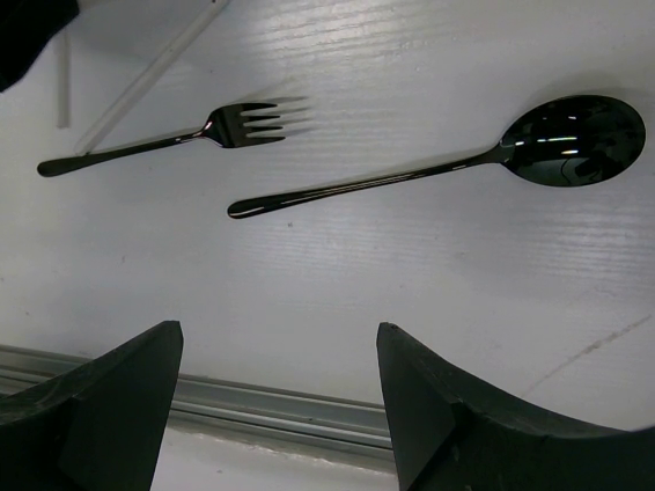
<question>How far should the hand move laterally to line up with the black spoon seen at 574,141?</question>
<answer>Right 12.0 cm</answer>
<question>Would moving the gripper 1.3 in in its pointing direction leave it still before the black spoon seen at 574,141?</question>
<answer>Yep</answer>
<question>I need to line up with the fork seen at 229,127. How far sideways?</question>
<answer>Left 3.2 cm</answer>
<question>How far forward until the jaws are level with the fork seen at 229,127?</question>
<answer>14.8 cm</answer>
